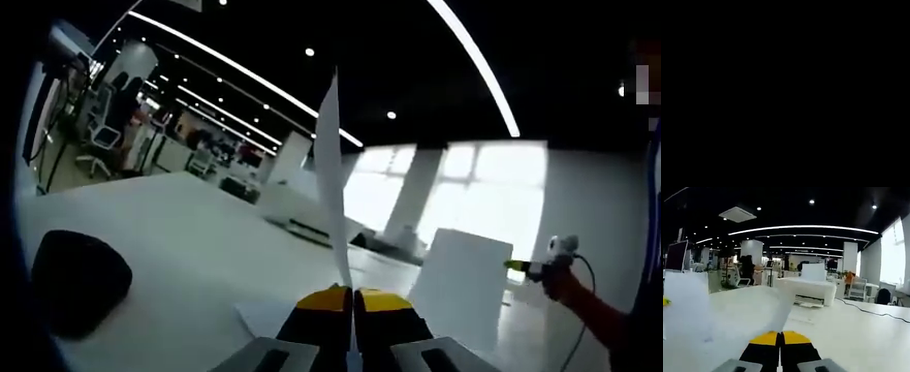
(1) Find the depth of the sheet near (685, 305).
[A] 30.9 centimeters
[B] 17.4 centimeters
Solution: A
(2) what is distance of pixel (749, 326) to the camera
[A] 11.6 centimeters
[B] 21.9 centimeters
[C] 6.2 centimeters
[D] 41.3 centimeters
Solution: D
(3) What's the range from the camera to pixel (859, 291)?
[A] 186.1 centimeters
[B] 267.4 centimeters
Solution: B
